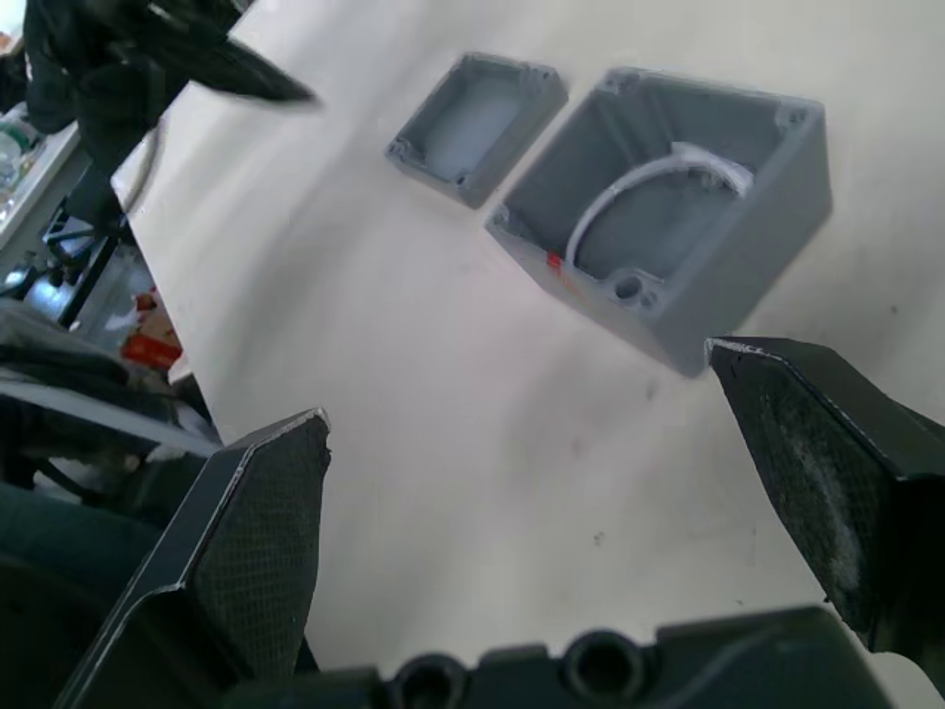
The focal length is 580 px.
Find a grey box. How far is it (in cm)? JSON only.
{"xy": [641, 254], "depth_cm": 20.1}
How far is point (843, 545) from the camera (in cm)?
7.0
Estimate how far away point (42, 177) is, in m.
1.000
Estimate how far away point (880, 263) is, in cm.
16.4
